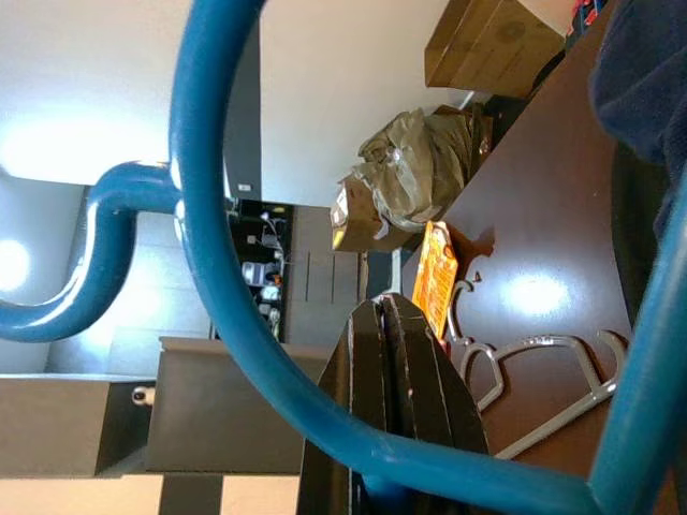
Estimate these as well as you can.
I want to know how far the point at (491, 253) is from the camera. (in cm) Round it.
~46 cm.
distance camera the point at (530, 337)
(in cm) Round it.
~36 cm.
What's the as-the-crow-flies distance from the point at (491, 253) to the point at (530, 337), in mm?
~117 mm.
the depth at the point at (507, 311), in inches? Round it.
~16 in.
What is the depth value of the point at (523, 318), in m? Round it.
~0.38 m.
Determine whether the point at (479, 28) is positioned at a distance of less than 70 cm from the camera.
No.
